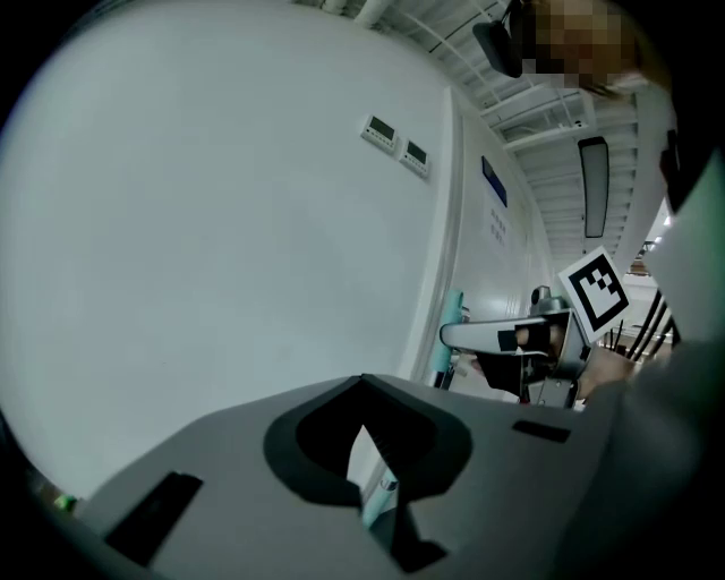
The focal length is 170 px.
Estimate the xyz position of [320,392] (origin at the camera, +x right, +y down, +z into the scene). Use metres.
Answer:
(-0.023, 0.054, 0.080)

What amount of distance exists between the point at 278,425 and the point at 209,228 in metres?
0.199

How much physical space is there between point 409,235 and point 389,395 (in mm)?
288

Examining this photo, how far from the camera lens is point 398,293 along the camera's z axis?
297mm

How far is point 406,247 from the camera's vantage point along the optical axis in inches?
11.99

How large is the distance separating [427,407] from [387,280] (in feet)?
0.757

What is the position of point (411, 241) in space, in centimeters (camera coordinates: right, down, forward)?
(9.1, -9.1, 31.2)

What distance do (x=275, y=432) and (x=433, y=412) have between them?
0.060 metres

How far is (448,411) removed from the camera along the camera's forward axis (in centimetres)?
5.7

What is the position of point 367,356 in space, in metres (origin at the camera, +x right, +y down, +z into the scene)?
(0.006, 0.107, 0.264)

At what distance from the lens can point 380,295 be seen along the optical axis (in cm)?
27.4

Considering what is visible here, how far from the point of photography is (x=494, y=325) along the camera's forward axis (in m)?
0.137

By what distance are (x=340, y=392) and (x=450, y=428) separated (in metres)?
0.056

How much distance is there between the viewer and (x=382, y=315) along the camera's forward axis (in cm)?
27.8

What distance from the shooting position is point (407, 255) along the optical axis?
30.7cm

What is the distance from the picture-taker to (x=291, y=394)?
0.241 feet

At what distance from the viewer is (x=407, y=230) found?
30.3cm
